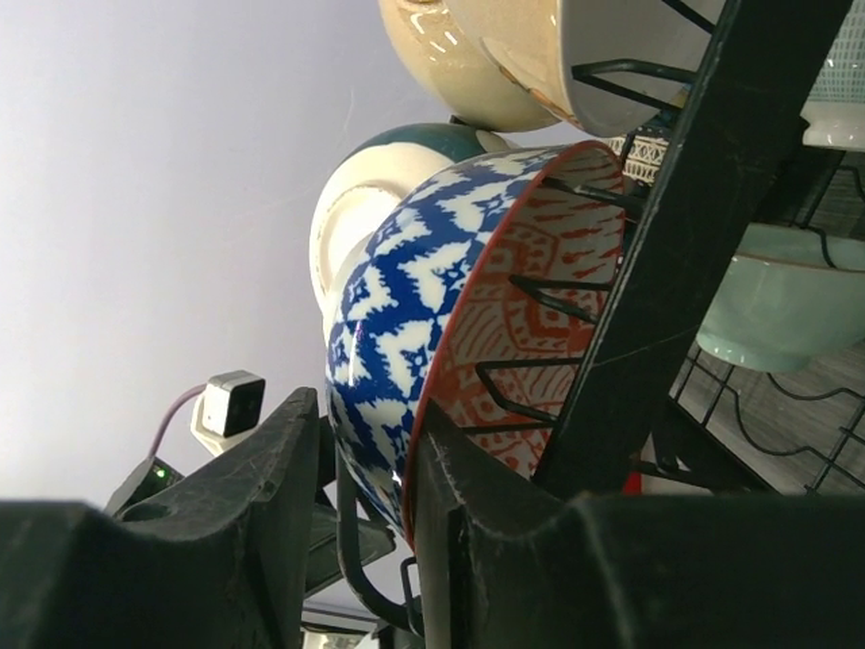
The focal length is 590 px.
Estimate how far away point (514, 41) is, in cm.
12.0
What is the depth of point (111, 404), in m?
0.774
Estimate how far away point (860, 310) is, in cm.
25.2
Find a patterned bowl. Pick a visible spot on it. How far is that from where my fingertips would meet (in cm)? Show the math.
Where the fingertips would meet: at (360, 403), depth ≈ 14.9 cm
Patterned bowl: at (445, 337), depth ≈ 11.0 cm
Ahead = object depth − fingertip depth = 11.0 − 14.9 = -3.9 cm
Right of the fingertips ≈ 1.7 cm
Down from the fingertips ≈ -1.7 cm
Straight-line distance = √(ahead² + right² + down²) = √((-3.9)² + 1.7² + (-1.7)²) = 4.6 cm
